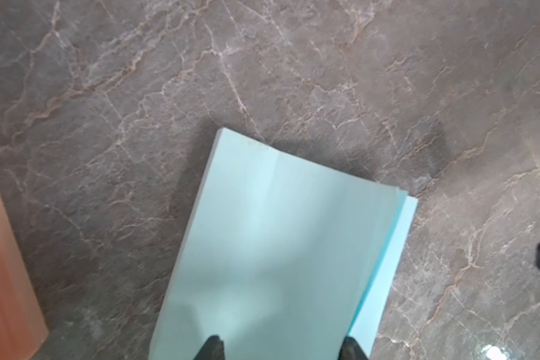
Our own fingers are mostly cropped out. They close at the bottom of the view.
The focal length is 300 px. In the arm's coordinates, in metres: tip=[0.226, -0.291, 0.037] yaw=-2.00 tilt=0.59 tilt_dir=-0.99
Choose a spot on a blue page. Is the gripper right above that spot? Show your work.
Blue page: pixel (282, 251)
Where the gripper would land: (260, 330)
Gap right in the image ≈ 0.008 m
Gap up in the image ≈ 0.026 m
Image right, in the arm's axes = (cos(yaw), sin(yaw)) = (cos(-2.00), sin(-2.00)) = (-0.416, -0.909)
Image up, in the arm's axes = (-sin(yaw), cos(yaw)) = (0.909, -0.416)
Move = gap right * image right + gap up * image up = 0.008 * (-0.416, -0.909) + 0.026 * (0.909, -0.416) = (0.020, -0.018) m
Goal = tip + move = (0.226, -0.291) + (0.020, -0.018) = (0.246, -0.309) m
Length of the move = sqrt(0.020^2 + (-0.018)^2) = 0.027 m
Lined up (within 0.02 m)? 0.027 >= 0.02, so no
